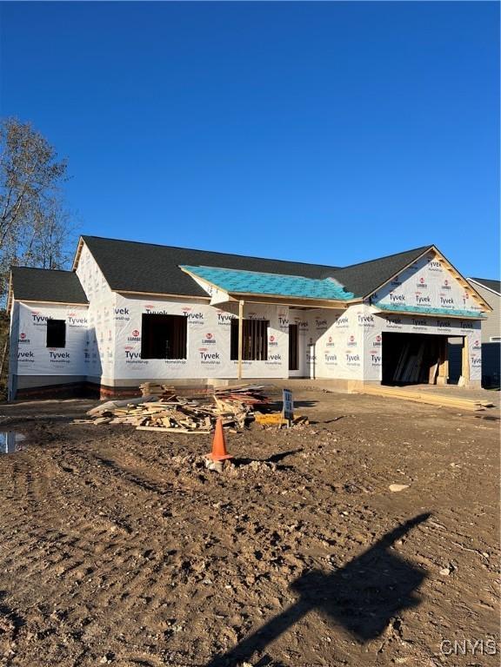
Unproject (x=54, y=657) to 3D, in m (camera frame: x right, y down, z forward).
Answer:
(-1.15, 1.91, 2.88)

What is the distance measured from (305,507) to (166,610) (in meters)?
2.47

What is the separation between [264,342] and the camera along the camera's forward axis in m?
21.6

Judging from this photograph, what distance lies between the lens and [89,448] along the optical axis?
905cm

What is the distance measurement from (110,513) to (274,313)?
16.8 m

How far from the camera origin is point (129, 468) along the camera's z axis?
7.49 m

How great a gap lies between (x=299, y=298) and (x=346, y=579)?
1609 centimetres

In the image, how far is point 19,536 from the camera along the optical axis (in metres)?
4.73

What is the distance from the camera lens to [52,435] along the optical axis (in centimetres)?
1034

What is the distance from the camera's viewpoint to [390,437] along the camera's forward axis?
33.9 ft

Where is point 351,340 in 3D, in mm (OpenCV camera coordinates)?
(4287, 276, 20719)

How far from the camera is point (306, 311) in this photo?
2319cm

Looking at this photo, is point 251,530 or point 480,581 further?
point 251,530

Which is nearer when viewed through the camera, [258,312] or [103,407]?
[103,407]

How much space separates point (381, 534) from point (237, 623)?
2.08 meters

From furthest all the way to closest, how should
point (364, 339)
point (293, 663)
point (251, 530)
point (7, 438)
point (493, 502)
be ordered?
point (364, 339)
point (7, 438)
point (493, 502)
point (251, 530)
point (293, 663)

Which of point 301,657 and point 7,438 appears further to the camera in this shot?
point 7,438

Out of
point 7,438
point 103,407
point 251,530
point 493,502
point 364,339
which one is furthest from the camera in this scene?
point 364,339

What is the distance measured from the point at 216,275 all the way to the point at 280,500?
1543cm

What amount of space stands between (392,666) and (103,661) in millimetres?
1689

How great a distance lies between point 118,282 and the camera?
18172mm

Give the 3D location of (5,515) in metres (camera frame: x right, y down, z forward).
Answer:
(-2.67, 1.99, 5.34)

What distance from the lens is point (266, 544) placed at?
14.8ft
